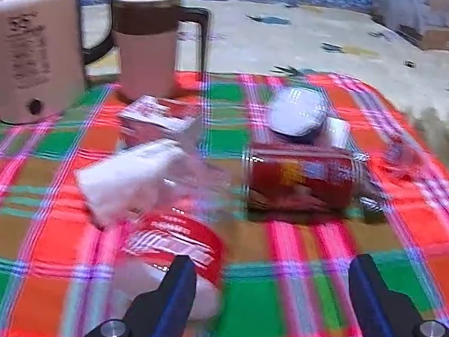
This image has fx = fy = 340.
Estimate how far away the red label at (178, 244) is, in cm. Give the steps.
True size ≈ 4.8 cm
Endpoints: (134, 230), (222, 258)
Apparent size = √((222 - 134)² + (258 - 230)²) = 92 px
Distance = focal length × true size / apparent size = 340 × 4.8 / 92 = 17.7 cm
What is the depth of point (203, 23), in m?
0.373
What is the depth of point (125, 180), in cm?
23.4
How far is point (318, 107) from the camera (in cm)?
26.7
